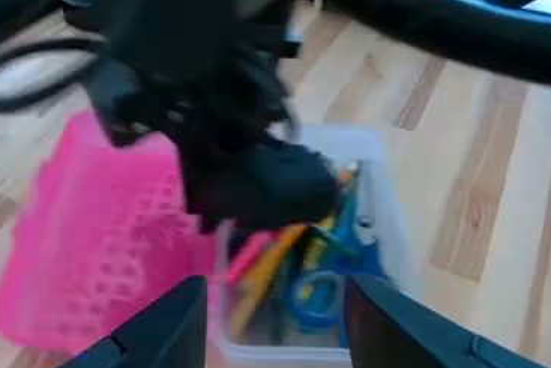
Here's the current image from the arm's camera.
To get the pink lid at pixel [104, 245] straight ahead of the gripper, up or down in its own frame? It's down.
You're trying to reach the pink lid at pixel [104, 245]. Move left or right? Left.
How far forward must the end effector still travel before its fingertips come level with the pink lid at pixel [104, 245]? Still 0.251 meters.
